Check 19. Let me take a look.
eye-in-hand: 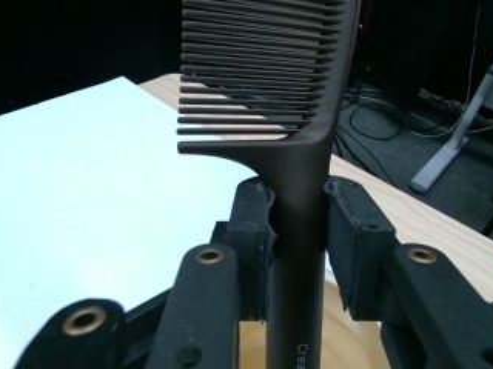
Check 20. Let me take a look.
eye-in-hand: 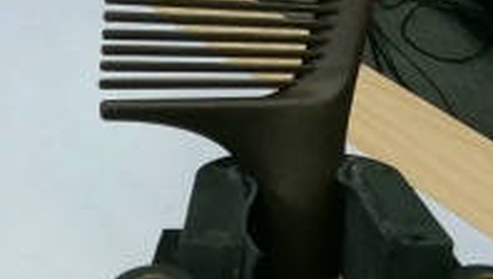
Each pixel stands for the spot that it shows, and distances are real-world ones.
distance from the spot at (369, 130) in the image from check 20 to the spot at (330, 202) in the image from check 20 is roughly 27 centimeters
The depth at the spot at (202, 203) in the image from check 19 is 32 centimeters.
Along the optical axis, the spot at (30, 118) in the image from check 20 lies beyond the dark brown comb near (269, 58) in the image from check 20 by 22 centimeters.
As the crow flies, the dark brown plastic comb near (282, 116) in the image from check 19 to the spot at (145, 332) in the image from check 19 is 6 centimeters.
